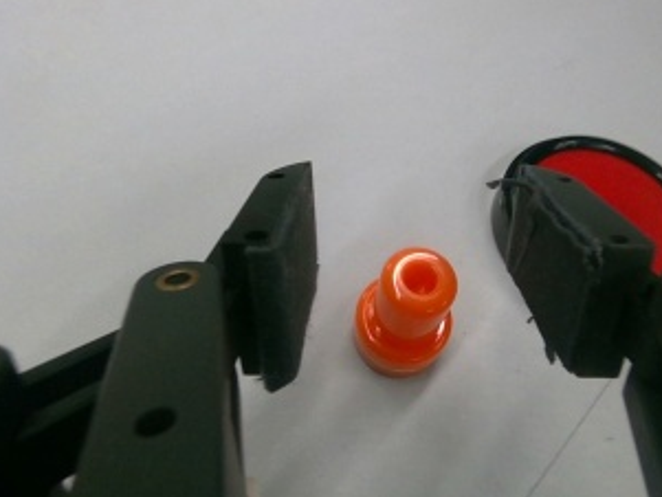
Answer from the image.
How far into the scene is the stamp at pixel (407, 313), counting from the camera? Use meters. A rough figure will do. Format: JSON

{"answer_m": 0.11}

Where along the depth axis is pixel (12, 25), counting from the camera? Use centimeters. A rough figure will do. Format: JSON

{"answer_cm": 20}

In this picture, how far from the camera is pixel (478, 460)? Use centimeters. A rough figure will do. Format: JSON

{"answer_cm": 12}

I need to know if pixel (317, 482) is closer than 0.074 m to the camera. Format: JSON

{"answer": false}

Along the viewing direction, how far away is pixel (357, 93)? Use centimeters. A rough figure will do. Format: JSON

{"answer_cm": 19}

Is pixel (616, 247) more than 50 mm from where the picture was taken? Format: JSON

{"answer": true}

